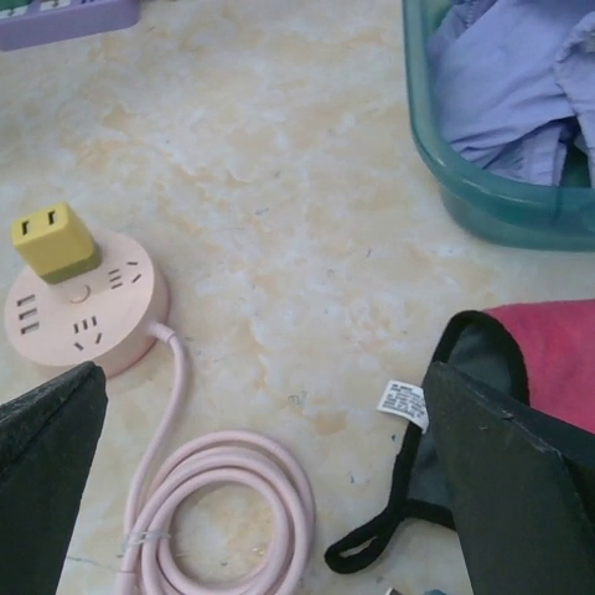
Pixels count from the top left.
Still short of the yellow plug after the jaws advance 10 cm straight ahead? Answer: Yep.
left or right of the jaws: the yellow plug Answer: Left.
